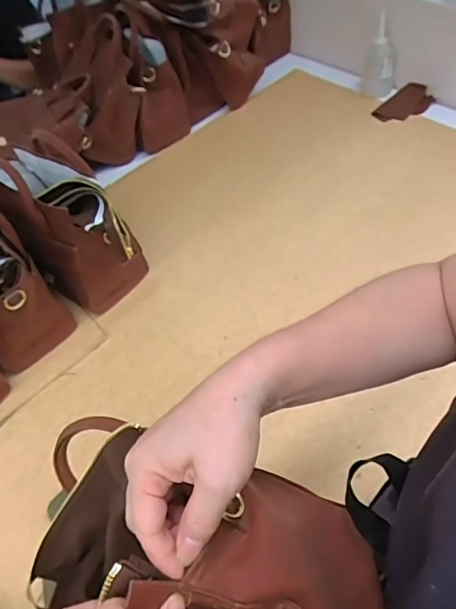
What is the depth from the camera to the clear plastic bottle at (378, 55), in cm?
99.3
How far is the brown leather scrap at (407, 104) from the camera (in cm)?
99.6
